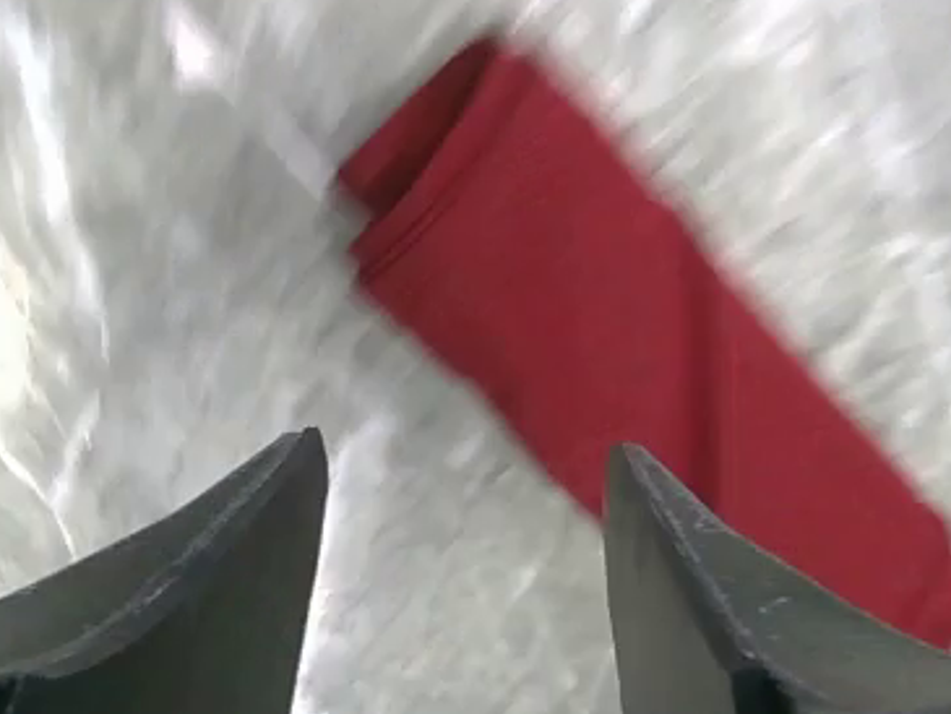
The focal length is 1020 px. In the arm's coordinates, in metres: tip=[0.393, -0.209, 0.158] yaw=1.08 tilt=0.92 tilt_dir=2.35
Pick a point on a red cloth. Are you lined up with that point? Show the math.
Red cloth: at (514, 243)
Spot straight below the gripper: (294, 396)
Offset right in the picture ≈ 0.057 m
Offset up in the picture ≈ 0.043 m
Picture right, in the arm's axes = (cos(yaw), sin(yaw)) = (cos(1.08), sin(1.08)) = (0.471, 0.882)
Picture up, in the arm's axes = (-sin(yaw), cos(yaw)) = (-0.882, 0.471)
Move = offset right · picture right + offset up · picture up = 0.057 · (0.471, 0.882) + 0.043 · (-0.882, 0.471) = (-0.011, 0.071) m
Target = tip + move = (0.393, -0.209) + (-0.011, 0.071) = (0.382, -0.138) m
Distance to move = √((-0.011)² + 0.071²) = 0.072 m
Lined up (within 0.02 m)? 0.072 ≥ 0.02, so no
